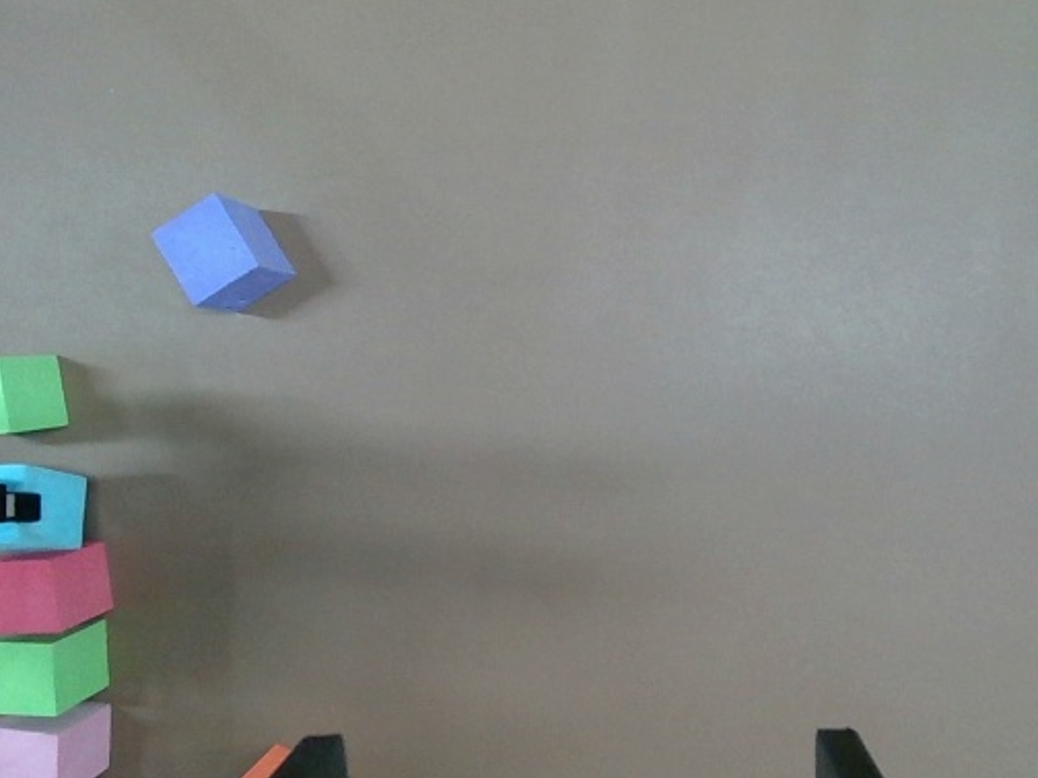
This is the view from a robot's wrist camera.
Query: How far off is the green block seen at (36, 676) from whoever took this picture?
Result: 62.8cm
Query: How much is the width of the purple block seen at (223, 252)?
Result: 7.6cm
